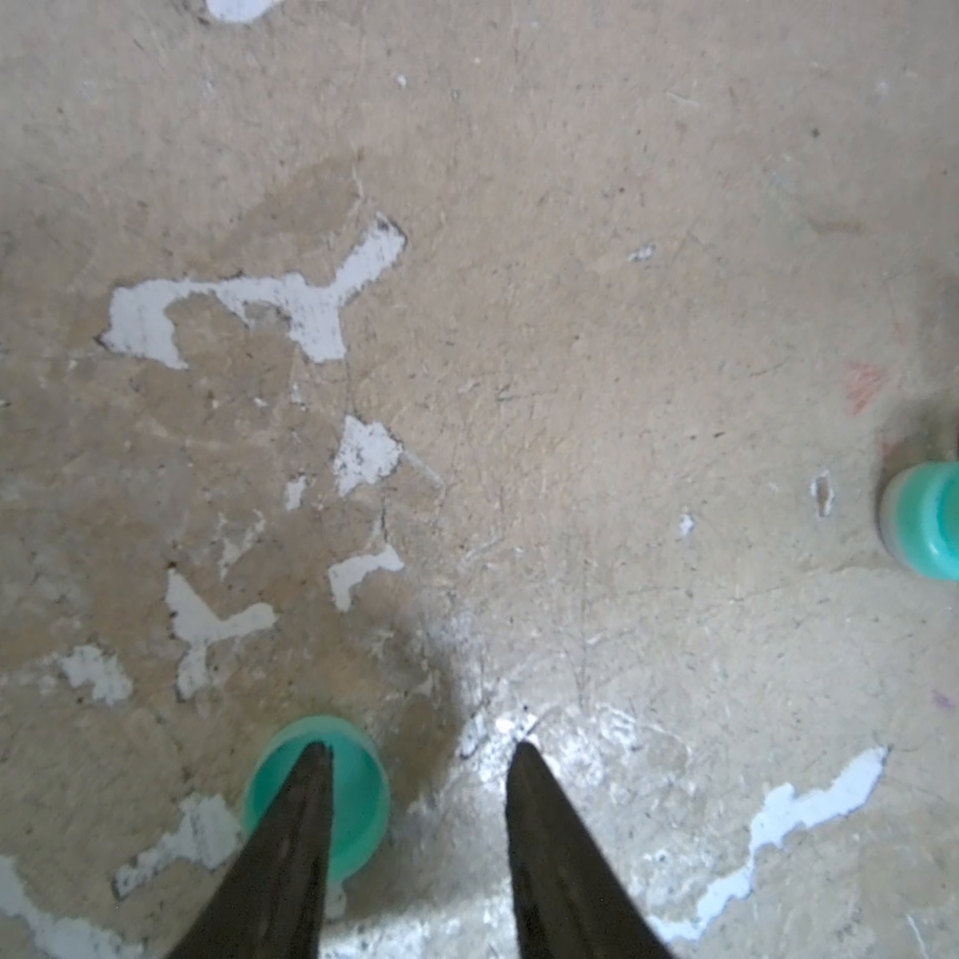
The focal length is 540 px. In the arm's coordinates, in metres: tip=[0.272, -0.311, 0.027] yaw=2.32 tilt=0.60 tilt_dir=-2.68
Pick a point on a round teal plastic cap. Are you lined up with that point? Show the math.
Round teal plastic cap: pixel (359, 827)
Spot straight below the gripper: (410, 743)
Gap right in the picture ≈ -0.010 m
Gap up in the picture ≈ -0.011 m
Picture right, in the arm's axes = (cos(yaw), sin(yaw)) = (cos(2.32), sin(2.32)) = (-0.681, 0.732)
Picture up, in the arm's axes = (-sin(yaw), cos(yaw)) = (-0.732, -0.681)
Move = gap right × picture right + gap up × picture up = -0.010 × (-0.681, 0.732) + (-0.011) × (-0.732, -0.681) = (0.015, 0.000) m
Target = tip + move = (0.272, -0.311) + (0.015, 0.000) = (0.287, -0.311) m
Length of the move = √(0.015² + 0.000²) = 0.015 m
Lined up (within 0.02 m)? 0.015 < 0.02, so yes
